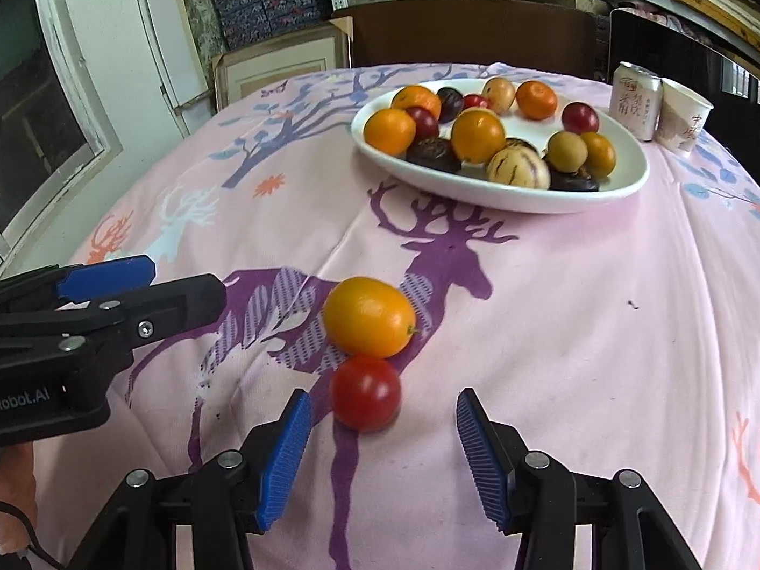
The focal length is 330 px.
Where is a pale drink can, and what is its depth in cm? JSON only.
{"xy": [626, 104], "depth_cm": 24.5}
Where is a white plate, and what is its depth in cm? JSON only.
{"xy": [531, 203], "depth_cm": 17.0}
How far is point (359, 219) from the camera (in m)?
0.215
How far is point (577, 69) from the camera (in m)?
0.716
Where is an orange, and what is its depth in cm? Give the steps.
Location: (370, 317)
Edge pixels: (322, 310), (415, 323)
Span in the image = √((415 − 322)² + (323 − 310)²) = 94 px
True span ≈ 4.1 cm
Depth = focal length × true span ÷ span in the image = 330 × 4.1 ÷ 94 = 14.4 cm
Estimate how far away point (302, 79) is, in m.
0.498
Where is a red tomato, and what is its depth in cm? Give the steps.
Location: (363, 386)
Edge pixels: (363, 356), (368, 431)
Span in the image = √((368 − 363)² + (431 − 356)²) = 75 px
True span ≈ 3.0 cm
Depth = focal length × true span ÷ span in the image = 330 × 3.0 ÷ 75 = 13.2 cm
